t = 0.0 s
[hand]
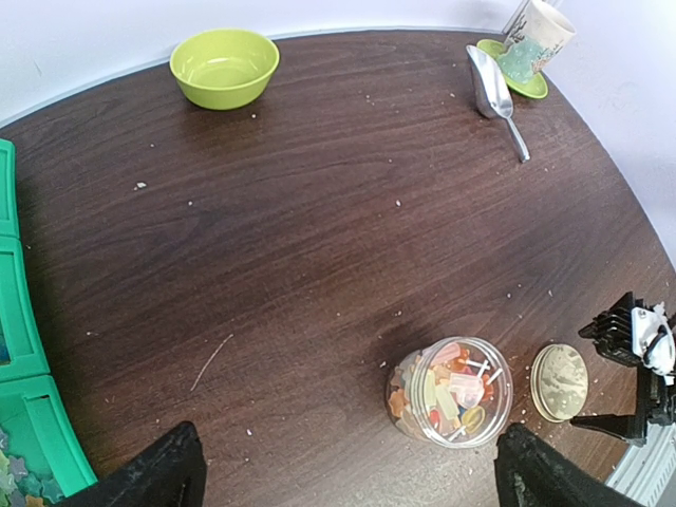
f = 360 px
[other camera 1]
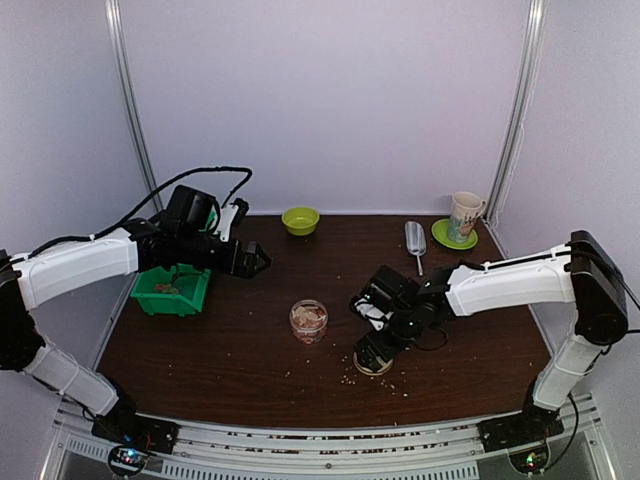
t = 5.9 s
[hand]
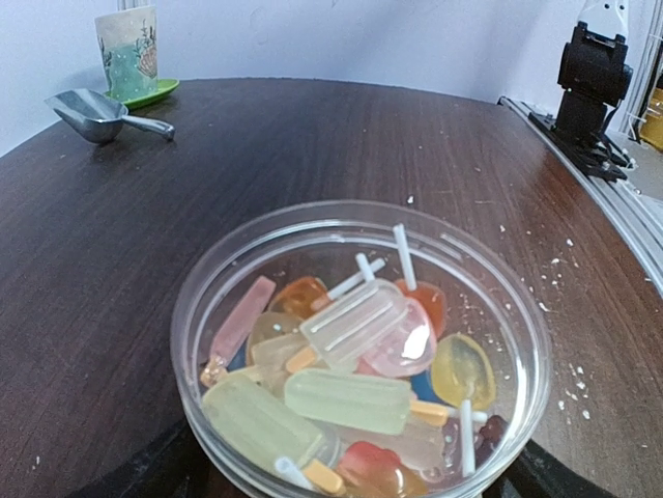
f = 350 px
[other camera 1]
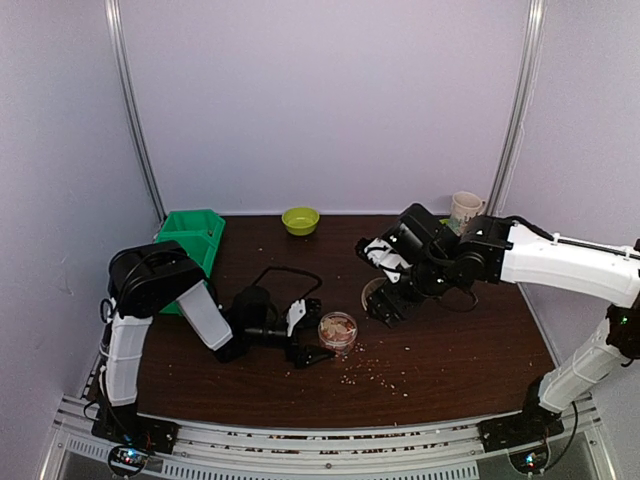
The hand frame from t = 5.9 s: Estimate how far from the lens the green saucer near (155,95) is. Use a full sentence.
The scene depth at the green saucer near (155,95) is 397 mm.
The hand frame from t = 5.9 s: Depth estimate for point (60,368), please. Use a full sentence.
As far as I can tell, point (60,368) is 114 mm from the camera.
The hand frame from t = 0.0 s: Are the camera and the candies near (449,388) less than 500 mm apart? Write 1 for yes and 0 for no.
1
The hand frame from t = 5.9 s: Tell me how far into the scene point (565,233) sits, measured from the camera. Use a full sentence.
Relative to the camera, point (565,233) sits at a depth of 214 mm.
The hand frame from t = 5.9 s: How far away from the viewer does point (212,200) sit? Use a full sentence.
The camera is separated from point (212,200) by 217 mm.
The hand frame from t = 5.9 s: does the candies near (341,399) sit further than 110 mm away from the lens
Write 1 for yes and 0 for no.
0
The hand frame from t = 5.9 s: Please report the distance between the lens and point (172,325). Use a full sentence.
Looking through the camera, point (172,325) is about 138 mm away.
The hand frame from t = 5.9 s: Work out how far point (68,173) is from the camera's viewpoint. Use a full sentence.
From the lens, point (68,173) is about 251 mm away.
